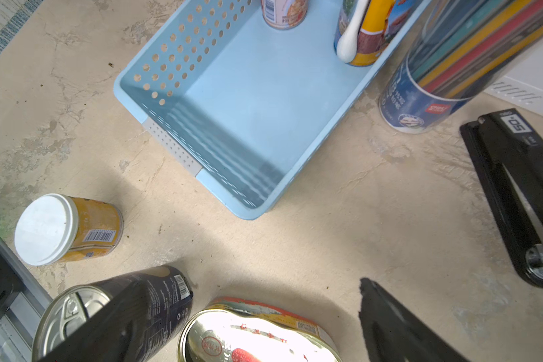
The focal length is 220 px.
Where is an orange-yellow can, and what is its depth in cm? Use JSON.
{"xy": [68, 229], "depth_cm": 22.3}
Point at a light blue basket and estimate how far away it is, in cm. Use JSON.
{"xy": [242, 92], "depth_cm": 30.9}
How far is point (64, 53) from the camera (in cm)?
39.4
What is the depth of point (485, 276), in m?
0.212
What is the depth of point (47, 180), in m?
0.334
